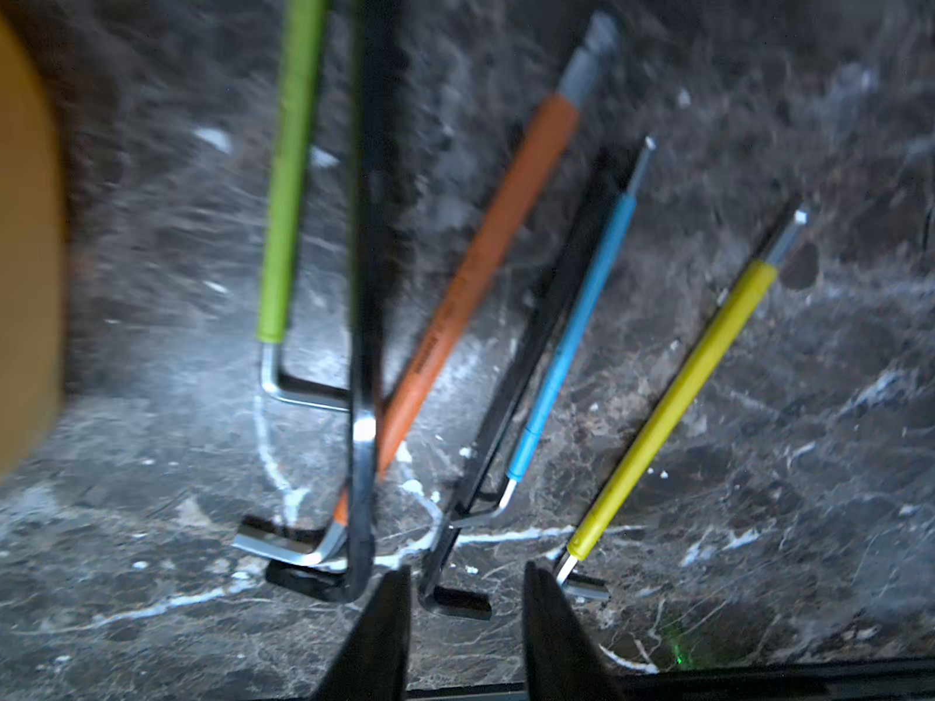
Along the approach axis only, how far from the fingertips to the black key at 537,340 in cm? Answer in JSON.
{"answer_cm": 6.4}
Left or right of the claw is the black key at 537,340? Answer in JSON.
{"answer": "right"}
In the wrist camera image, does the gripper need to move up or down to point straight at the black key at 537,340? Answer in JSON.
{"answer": "up"}
